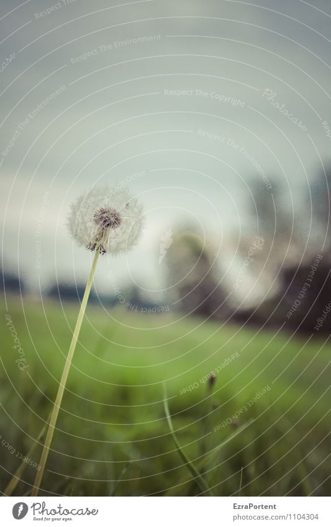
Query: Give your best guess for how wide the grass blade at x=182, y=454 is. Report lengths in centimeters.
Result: approx. 0.3 cm
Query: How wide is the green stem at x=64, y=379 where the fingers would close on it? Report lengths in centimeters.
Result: approx. 0.4 cm
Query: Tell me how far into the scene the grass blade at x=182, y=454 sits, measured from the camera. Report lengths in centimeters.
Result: approx. 43.1 cm
